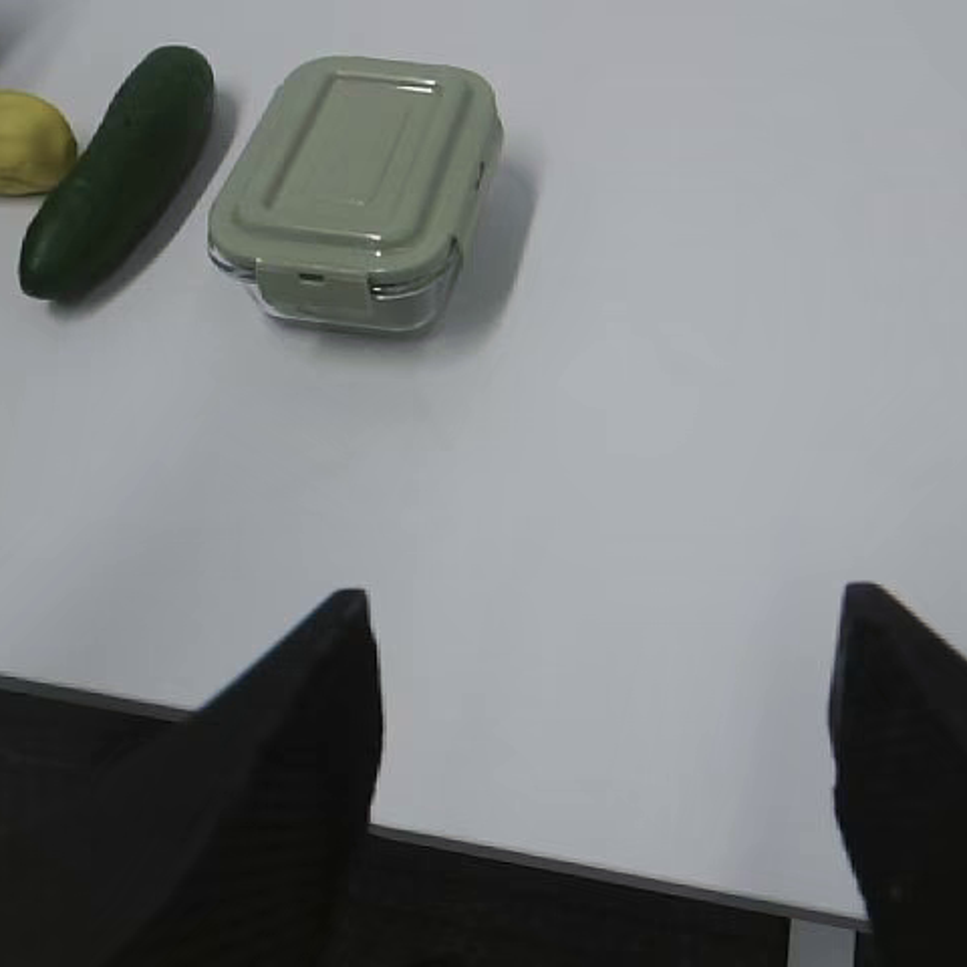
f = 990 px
Relative to the TCP, is the cucumber @ column 137, row 160 off to the right? Reply YES or NO. NO
How long is a straight line from the fingertips to the sage-green lunch box @ column 349, row 202 in inches? Around 13.1 inches, I'd say.
Give the along-axis distance from the fingertip plane to the cucumber @ column 137, row 160. Answer in inches. Around 14.9 inches forward.
